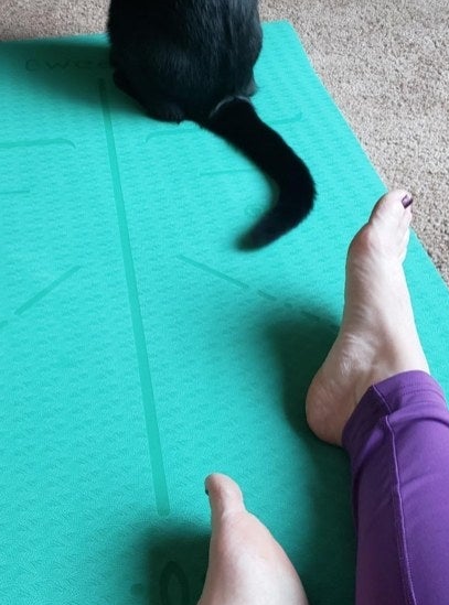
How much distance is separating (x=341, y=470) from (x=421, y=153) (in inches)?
25.2

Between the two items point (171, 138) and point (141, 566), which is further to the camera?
point (171, 138)

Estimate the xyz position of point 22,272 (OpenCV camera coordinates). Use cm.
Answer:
(-28, -4, 108)

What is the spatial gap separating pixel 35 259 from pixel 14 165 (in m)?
0.23

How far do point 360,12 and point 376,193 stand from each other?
2.09ft

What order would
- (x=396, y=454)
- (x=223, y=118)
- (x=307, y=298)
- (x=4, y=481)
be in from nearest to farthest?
1. (x=396, y=454)
2. (x=4, y=481)
3. (x=307, y=298)
4. (x=223, y=118)

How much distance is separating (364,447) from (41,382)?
40 cm

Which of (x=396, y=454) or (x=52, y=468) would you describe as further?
(x=52, y=468)

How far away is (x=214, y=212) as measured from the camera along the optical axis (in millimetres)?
1174

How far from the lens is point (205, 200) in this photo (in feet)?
3.92

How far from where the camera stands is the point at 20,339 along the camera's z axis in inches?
39.2

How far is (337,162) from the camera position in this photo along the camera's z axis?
1.26 metres

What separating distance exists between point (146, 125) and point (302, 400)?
624 mm

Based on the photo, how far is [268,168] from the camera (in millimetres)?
1214

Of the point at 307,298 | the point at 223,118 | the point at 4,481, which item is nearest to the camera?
the point at 4,481

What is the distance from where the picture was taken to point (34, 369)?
3.16ft

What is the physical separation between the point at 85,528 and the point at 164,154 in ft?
2.16

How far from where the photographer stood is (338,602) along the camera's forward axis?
0.77m

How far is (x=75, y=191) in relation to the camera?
121cm

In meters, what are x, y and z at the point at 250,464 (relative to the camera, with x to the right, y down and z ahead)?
(0.03, 0.18, 0.88)

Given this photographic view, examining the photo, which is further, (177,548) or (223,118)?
(223,118)

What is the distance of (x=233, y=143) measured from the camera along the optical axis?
4.20 feet

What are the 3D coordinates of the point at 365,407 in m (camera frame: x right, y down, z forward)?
(0.14, 0.11, 0.81)
